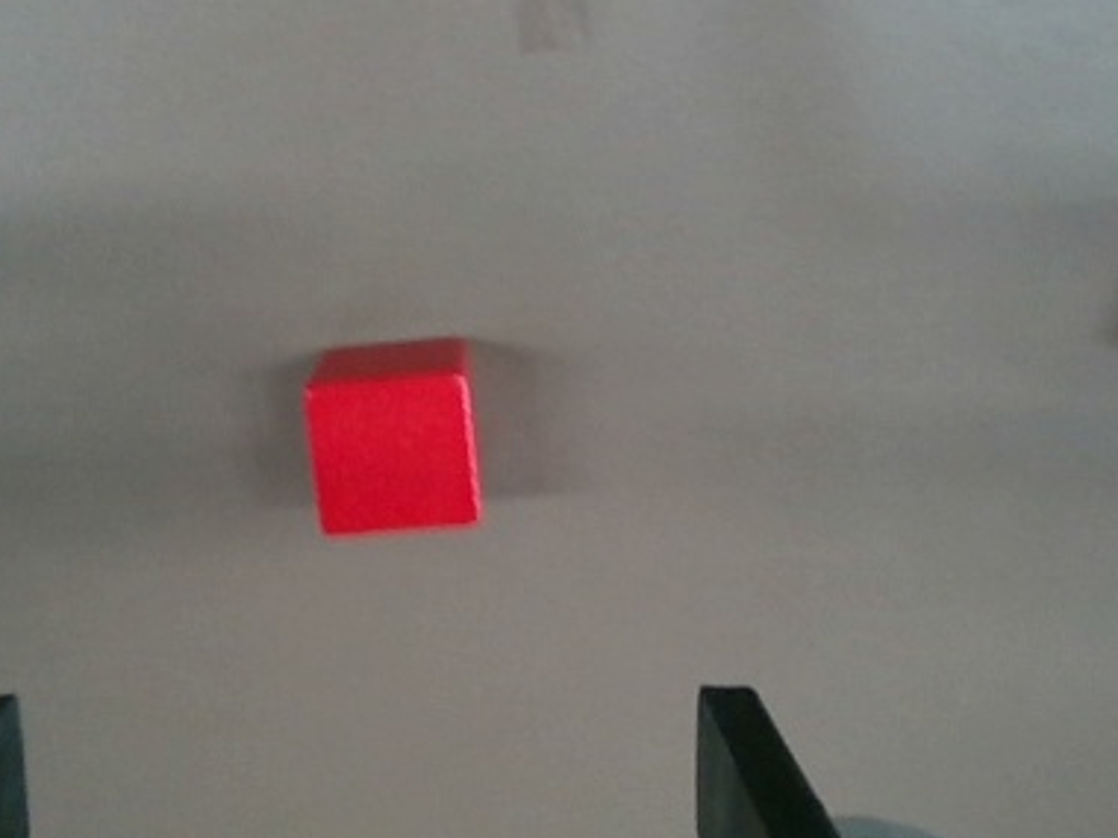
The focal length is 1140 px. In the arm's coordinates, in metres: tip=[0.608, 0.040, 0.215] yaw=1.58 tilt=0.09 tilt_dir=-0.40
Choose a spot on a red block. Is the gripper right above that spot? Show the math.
Red block: at (386, 404)
Spot straight below the gripper: (425, 389)
Error right in the picture ≈ -0.012 m
Error up in the picture ≈ -0.005 m
Picture right, in the arm's axes = (cos(yaw), sin(yaw)) = (cos(1.58), sin(1.58)) = (-0.009, 1.000)
Picture up, in the arm's axes = (-sin(yaw), cos(yaw)) = (-1.000, -0.009)
Move = error right × picture right + error up × picture up = -0.012 × (-0.009, 1.000) + (-0.005) × (-1.000, -0.009) = (0.005, -0.012) m
Target = tip + move = (0.608, 0.040) + (0.005, -0.012) = (0.613, 0.028) m
Distance to move = √(0.005² + (-0.012)²) = 0.013 m
Lined up (within 0.02 m)? 0.013 < 0.02, so yes
